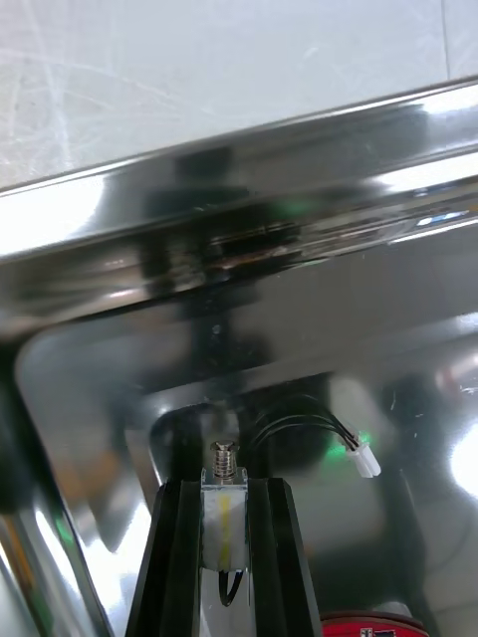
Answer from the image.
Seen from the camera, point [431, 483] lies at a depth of 115 millimeters.
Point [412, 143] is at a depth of 68 millimeters.
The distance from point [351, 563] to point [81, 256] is 119 millimeters.
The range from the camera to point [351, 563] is 119 millimeters.
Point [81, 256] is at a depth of 73 millimeters.
